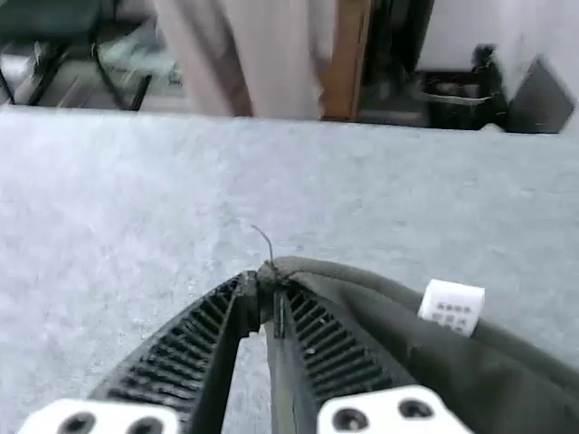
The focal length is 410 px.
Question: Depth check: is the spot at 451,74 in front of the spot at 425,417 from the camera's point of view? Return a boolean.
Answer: False

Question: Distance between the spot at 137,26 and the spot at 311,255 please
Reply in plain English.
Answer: The segment joining the spot at 137,26 and the spot at 311,255 has a length of 69.9 inches.

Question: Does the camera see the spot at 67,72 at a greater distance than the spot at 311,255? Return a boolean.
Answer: True

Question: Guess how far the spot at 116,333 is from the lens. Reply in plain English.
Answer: From the lens, the spot at 116,333 is about 15.1 inches away.

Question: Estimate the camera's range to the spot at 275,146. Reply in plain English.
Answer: From the viewpoint of this photo, the spot at 275,146 is 19.9 inches away.

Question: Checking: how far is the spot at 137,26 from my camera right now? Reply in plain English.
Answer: Relative to the camera, the spot at 137,26 sits at a depth of 71.7 inches.

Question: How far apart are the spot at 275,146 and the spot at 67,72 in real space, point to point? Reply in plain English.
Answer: The vector from the spot at 275,146 to the spot at 67,72 has a length of 62.2 inches.

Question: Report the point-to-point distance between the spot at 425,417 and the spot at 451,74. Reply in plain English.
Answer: Straight-line distance, the spot at 425,417 to the spot at 451,74: 67.4 inches.

